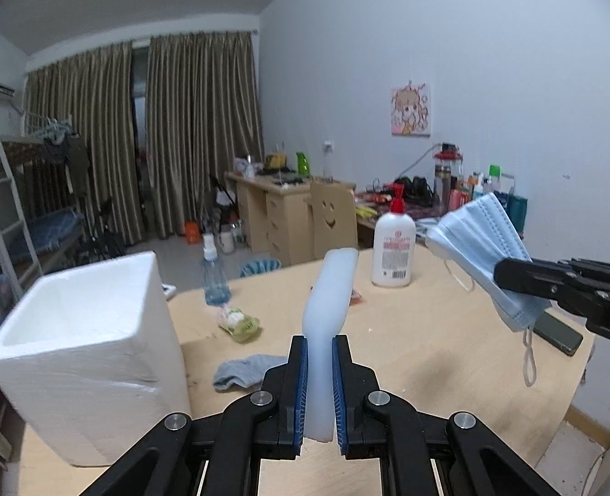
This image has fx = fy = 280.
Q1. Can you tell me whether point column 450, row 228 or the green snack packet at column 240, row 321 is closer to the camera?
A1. point column 450, row 228

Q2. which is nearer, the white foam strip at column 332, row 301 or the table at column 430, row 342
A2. white foam strip

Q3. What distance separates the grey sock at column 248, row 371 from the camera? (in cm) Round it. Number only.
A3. 30

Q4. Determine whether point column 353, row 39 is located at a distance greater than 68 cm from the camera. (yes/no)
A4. yes

